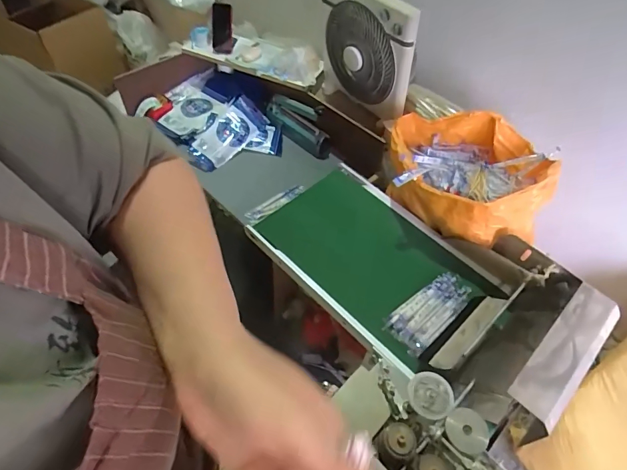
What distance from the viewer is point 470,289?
111.4 centimetres

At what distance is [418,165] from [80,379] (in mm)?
1068

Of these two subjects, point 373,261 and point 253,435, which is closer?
point 253,435

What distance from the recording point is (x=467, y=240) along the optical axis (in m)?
1.154

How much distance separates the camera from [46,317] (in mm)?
198

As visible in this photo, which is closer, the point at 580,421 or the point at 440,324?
the point at 440,324

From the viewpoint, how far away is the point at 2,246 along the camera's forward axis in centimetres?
18.3

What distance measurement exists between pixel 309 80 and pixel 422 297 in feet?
3.036

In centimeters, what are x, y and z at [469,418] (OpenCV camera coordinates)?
(31.3, 36.7, 81.4)

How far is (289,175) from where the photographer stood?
151.7cm

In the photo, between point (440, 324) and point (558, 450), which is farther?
point (558, 450)

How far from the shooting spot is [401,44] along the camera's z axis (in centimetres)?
116.2

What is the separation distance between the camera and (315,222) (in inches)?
53.03

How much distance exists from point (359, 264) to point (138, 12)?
187.2 centimetres

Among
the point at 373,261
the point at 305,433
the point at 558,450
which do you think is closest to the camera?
the point at 305,433

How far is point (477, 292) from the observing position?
1107 mm

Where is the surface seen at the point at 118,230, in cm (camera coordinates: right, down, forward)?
(-14.5, -0.3, 30.4)

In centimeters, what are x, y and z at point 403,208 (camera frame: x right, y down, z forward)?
(28.5, -8.4, 129.3)

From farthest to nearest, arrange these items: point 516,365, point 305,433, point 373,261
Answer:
1. point 373,261
2. point 516,365
3. point 305,433

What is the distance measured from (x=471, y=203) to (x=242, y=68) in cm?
103.8

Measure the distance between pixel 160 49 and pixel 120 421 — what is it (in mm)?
2350

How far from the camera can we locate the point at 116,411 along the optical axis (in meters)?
0.208

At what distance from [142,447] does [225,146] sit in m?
1.415
